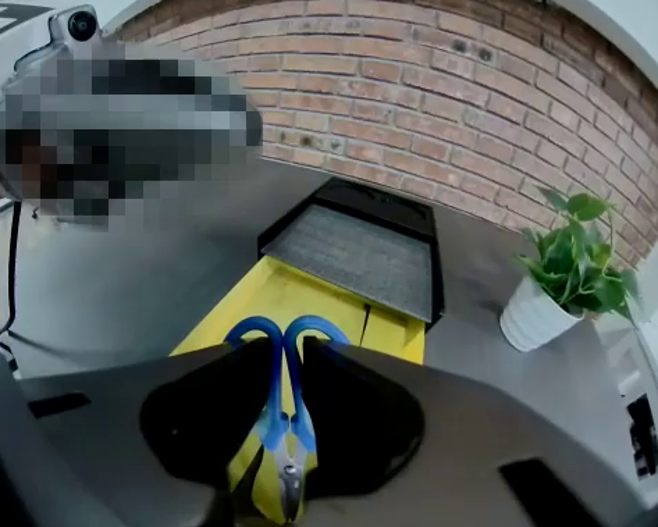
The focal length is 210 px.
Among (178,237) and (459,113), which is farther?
(459,113)

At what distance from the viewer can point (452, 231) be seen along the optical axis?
1.619ft

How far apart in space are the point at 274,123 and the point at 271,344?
711mm

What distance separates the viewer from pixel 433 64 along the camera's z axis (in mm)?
389

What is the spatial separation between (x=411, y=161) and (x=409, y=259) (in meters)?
0.44

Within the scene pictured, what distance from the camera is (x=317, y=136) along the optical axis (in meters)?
0.59

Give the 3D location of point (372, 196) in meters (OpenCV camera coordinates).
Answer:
(0.076, -0.113, 0.353)

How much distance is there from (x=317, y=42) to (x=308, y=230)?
58.6 cm

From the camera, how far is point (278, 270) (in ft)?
0.91

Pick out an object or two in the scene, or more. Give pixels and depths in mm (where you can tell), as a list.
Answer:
- scissors (276, 422)
- grey bench (121, 282): 208 mm
- brick wall (398, 74): 428 mm
- white pot (536, 317)
- yellow box (276, 285): 262 mm
- black-rimmed grey tray (355, 252): 257 mm

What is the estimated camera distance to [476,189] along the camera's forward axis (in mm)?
561

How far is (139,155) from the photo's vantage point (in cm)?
5.2

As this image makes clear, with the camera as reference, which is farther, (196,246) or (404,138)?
(404,138)

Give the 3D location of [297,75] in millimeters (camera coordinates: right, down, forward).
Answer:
(-73, -557, 479)

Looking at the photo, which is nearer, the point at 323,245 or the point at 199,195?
the point at 323,245

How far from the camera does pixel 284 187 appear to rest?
1.675 feet

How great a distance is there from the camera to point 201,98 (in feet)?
0.19

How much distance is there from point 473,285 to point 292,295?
12.57 inches
